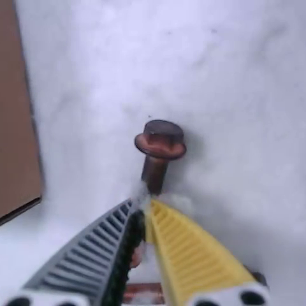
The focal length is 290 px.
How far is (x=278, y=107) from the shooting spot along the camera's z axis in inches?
4.27

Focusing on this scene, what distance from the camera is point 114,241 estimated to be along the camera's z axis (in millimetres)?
100

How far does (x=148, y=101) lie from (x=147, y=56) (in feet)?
0.06

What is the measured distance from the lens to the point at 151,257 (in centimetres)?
14.4

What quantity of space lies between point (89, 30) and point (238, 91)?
0.224 ft

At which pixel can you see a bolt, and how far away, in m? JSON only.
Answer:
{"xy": [158, 149], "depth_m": 0.111}

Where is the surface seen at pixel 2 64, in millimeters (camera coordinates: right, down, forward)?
(-64, -38, 125)

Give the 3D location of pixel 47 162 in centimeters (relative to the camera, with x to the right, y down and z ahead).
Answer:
(-5.4, 0.5, 15.1)

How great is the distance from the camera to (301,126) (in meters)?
0.11

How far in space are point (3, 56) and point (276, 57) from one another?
111 millimetres

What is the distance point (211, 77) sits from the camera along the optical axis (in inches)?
4.47

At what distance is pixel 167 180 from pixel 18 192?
0.07 meters

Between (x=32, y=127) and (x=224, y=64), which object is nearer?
(x=224, y=64)

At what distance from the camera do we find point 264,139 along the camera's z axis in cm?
11.3

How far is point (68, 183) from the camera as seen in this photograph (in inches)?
5.96

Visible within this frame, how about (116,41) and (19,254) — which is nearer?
(116,41)

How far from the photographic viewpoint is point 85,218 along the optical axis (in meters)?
0.15

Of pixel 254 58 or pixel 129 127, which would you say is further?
pixel 129 127
